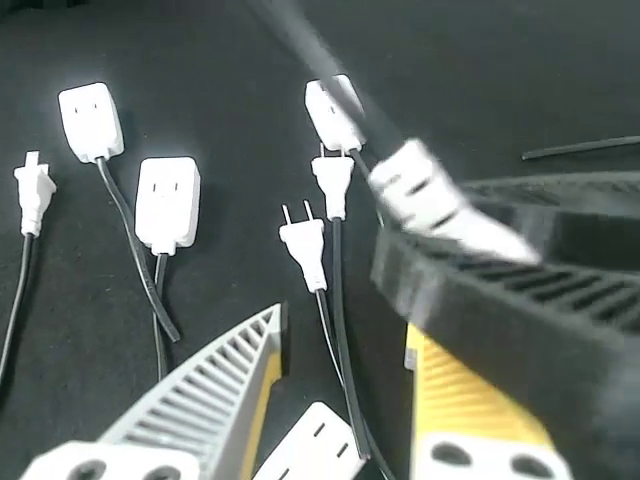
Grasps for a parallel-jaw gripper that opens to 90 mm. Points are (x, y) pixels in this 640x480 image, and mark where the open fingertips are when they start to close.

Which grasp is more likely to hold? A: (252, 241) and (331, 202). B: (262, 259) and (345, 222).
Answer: B

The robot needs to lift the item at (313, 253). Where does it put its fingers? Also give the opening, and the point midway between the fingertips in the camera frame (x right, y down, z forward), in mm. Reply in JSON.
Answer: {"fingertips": [[258, 253], [349, 229]], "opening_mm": 53, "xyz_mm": [-3, 4, 254]}

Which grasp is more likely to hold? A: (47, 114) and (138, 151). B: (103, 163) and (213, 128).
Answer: A

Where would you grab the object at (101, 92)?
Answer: [[108, 208], [223, 166]]

